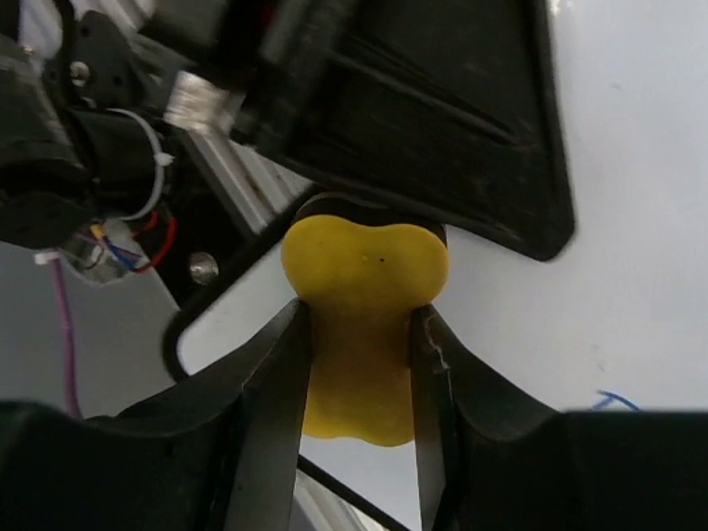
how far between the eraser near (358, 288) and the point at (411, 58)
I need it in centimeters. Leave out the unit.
5.5
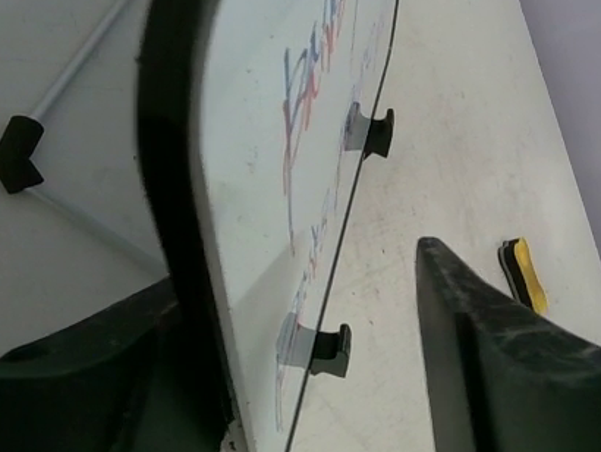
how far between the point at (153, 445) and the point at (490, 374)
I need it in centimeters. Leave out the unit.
4.7
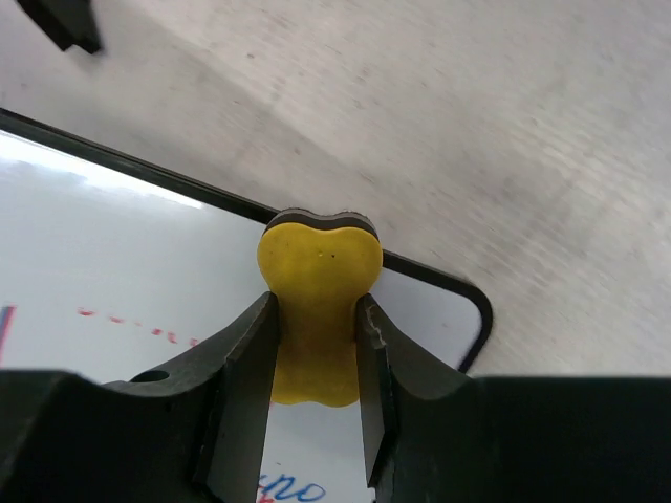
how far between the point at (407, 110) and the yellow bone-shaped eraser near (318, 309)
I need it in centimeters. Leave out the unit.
9.5
